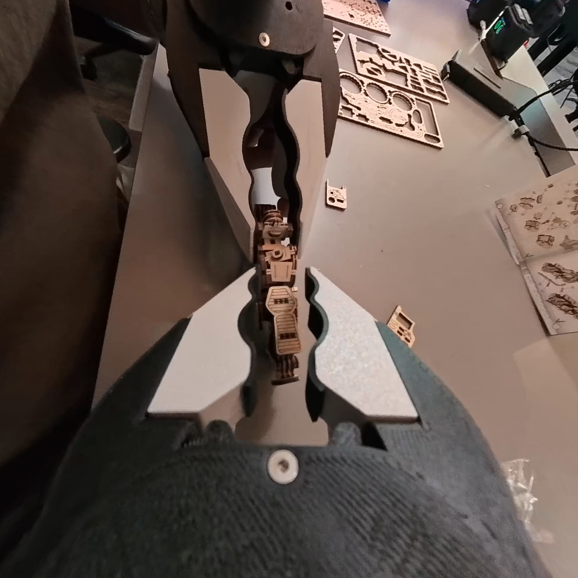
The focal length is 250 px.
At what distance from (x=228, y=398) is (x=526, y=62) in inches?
37.05

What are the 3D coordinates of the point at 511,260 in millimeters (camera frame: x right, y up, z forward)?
(274, 35, 319)

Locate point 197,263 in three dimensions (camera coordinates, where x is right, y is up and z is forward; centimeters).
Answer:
(-7.1, 1.9, 19.4)

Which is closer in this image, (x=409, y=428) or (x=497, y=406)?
(x=409, y=428)

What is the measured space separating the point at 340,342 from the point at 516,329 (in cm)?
30.1

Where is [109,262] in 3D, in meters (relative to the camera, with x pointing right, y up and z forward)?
(-0.126, 0.018, 0.175)

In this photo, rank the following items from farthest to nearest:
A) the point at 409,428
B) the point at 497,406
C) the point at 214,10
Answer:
1. the point at 497,406
2. the point at 214,10
3. the point at 409,428

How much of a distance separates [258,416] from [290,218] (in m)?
0.13

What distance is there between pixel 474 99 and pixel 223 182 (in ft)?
1.76

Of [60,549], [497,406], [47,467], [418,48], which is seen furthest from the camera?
[418,48]

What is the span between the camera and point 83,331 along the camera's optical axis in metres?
0.15

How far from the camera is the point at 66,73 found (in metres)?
0.17

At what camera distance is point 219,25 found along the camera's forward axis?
0.12 metres

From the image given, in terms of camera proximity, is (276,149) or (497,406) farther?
(497,406)

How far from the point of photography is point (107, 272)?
17.3 cm

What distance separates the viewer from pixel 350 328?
0.09 metres

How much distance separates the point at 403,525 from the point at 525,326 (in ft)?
1.12

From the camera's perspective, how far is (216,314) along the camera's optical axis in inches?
3.75

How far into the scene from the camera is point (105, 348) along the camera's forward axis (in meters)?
0.16

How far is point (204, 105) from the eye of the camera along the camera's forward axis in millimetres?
130

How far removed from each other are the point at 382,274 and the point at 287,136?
152 mm

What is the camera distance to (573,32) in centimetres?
147.0
